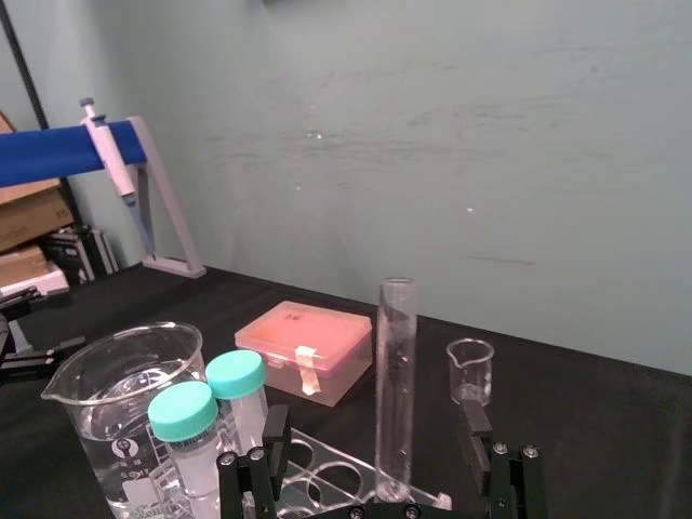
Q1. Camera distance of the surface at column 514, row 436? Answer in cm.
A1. 34.5 cm

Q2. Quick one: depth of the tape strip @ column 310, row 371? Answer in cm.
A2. 39.3 cm

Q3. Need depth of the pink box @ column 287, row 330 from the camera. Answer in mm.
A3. 435 mm

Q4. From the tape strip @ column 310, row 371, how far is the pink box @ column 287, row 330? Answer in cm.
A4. 6.0 cm

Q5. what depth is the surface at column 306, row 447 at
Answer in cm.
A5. 35.7 cm

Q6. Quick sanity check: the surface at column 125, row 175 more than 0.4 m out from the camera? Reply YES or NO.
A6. YES

